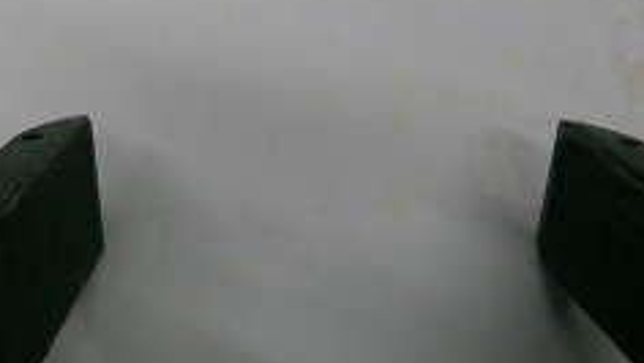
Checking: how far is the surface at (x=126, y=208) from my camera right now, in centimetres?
approx. 10.8 centimetres

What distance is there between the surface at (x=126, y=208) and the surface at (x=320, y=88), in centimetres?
approx. 4.5 centimetres

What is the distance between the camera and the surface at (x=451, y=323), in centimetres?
approx. 10.7 centimetres

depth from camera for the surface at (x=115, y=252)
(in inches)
approx. 4.1 inches

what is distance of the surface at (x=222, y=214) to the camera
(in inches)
approx. 4.3 inches

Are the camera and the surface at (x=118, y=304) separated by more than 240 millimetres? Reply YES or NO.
NO

